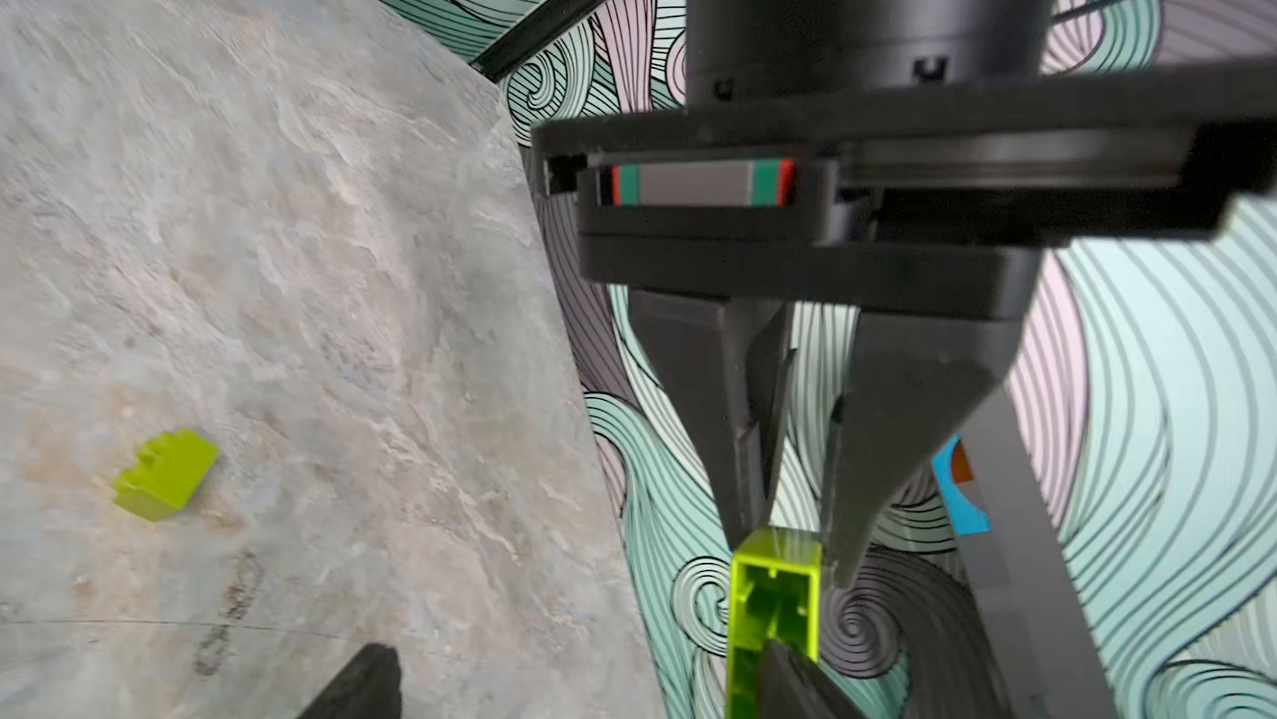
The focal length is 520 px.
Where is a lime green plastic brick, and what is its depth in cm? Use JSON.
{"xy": [777, 559], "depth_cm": 10.3}
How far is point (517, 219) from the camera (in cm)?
63.4
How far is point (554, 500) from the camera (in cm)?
54.7
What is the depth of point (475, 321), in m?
0.514
